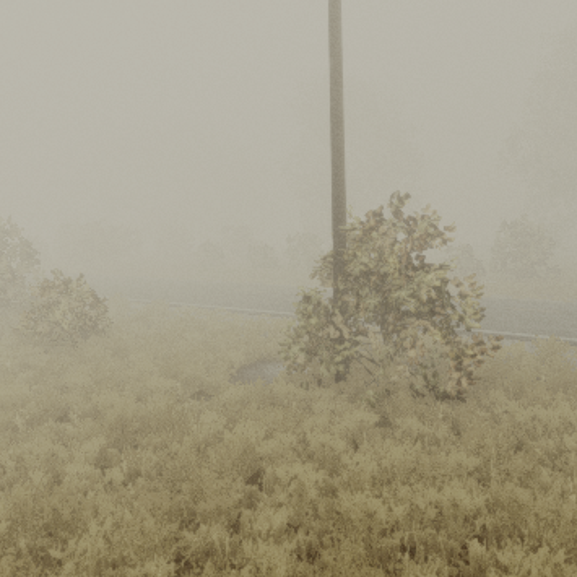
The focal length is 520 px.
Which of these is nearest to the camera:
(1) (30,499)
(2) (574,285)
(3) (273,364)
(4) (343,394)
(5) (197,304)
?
(1) (30,499)

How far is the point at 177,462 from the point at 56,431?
2.45 m

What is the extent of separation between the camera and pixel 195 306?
20.0 meters

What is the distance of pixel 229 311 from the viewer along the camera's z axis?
19.1 metres

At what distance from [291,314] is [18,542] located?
12.8m

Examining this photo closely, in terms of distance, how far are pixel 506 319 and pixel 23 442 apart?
516 inches

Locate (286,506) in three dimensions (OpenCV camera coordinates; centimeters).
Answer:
(1, 243, 613)

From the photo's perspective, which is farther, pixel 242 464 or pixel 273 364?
pixel 273 364

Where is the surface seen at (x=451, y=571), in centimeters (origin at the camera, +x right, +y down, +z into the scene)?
(157, 266, 510)

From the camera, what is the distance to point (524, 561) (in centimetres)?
445

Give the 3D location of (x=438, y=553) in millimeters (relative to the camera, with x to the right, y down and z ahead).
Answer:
(1515, 2618, 5349)

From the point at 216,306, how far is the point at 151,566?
608 inches

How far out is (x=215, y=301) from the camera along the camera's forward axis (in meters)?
20.7

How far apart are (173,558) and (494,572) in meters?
2.91

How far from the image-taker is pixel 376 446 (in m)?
7.47

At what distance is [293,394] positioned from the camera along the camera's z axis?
9.48 m

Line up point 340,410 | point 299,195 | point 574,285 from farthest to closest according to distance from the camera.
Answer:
1. point 299,195
2. point 574,285
3. point 340,410

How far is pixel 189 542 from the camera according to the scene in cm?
549

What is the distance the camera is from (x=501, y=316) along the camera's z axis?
52.9 feet

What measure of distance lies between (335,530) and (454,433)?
3.95m

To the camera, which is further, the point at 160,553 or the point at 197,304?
the point at 197,304

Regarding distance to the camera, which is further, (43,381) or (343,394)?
(43,381)
